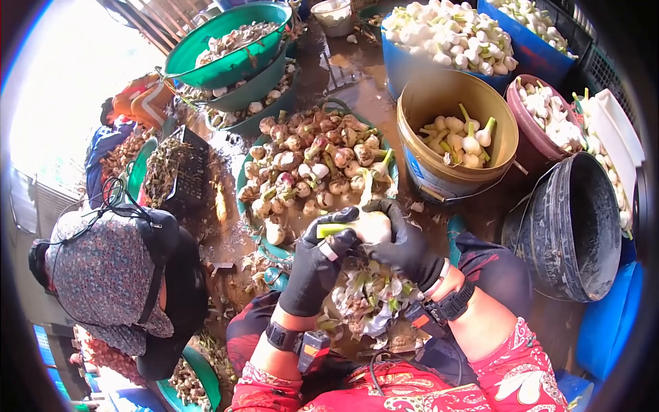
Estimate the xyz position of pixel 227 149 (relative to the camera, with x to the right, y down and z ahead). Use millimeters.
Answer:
(-547, -349, 1001)

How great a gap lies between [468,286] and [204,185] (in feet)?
3.759

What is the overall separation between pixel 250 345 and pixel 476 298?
1.143 ft

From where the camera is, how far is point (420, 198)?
2.252 ft

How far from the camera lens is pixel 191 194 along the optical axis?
2.798 feet

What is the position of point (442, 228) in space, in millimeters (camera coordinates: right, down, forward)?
(383, 46, 647)

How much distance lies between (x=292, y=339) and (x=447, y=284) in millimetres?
218

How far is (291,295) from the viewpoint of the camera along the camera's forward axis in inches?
10.35

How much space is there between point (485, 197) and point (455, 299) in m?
0.588

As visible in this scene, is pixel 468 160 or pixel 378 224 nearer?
pixel 378 224

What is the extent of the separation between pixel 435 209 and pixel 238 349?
2.271 feet

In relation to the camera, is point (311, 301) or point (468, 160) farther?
point (468, 160)

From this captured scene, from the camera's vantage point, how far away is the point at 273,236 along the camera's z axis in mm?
602

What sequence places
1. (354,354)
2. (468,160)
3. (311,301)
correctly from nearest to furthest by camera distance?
(311,301) → (468,160) → (354,354)

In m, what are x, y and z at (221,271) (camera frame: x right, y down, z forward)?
(-0.467, 0.248, 0.810)

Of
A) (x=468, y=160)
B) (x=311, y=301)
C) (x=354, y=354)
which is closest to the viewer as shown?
(x=311, y=301)

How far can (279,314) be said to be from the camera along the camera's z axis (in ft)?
0.862

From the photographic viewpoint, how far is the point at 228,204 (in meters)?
0.896

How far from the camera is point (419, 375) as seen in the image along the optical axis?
255 mm

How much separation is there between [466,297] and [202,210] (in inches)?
43.13

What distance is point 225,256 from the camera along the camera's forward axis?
827 millimetres

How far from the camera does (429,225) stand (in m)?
0.661
